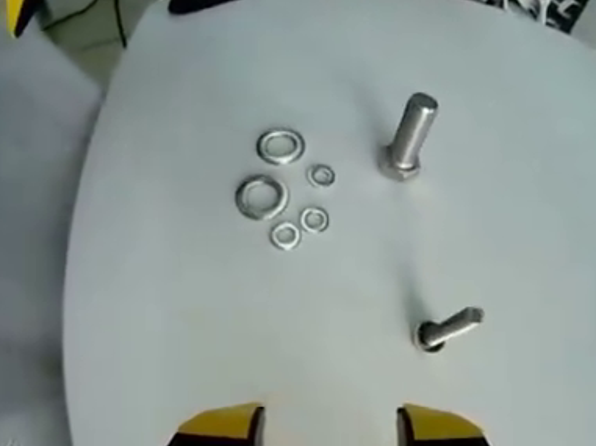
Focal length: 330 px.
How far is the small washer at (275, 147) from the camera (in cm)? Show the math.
Actual span ≈ 3.5 cm
Endpoints: (257, 147), (304, 147)
Apparent span = 304 − 257 = 47 px
Depth = focal length × actual span ÷ apparent span = 330 × 3.5 ÷ 47 = 24.6 cm
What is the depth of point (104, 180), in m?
0.217
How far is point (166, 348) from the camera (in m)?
0.174
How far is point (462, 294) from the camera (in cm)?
20.0
